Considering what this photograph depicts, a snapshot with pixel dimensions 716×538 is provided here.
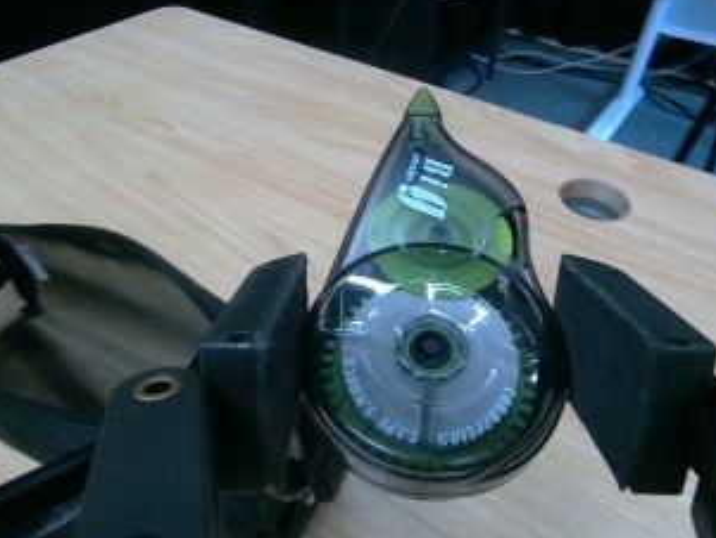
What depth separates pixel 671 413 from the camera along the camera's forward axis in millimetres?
67

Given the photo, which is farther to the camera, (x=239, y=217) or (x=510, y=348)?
(x=239, y=217)

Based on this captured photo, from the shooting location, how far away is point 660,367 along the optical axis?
0.065 meters

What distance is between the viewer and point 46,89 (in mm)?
489

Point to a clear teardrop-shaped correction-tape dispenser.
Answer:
[429,334]

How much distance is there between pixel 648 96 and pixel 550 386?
80.34 inches

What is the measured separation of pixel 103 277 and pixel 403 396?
225mm

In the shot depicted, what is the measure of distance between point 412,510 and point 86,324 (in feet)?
0.645

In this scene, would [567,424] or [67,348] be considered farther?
[67,348]

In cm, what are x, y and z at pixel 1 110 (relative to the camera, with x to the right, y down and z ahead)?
(-30.9, -13.7, 46.0)

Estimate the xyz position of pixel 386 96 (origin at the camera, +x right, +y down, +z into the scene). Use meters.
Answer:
(0.027, -0.159, 0.478)

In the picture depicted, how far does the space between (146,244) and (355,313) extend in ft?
0.935

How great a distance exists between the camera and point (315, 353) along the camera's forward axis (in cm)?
8.7

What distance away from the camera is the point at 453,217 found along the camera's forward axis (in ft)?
0.310

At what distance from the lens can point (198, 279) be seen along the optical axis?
1.026 feet

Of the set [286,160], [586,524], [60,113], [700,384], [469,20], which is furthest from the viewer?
[469,20]

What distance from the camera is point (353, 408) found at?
80mm

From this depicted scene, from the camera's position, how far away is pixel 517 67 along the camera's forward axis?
187.5cm
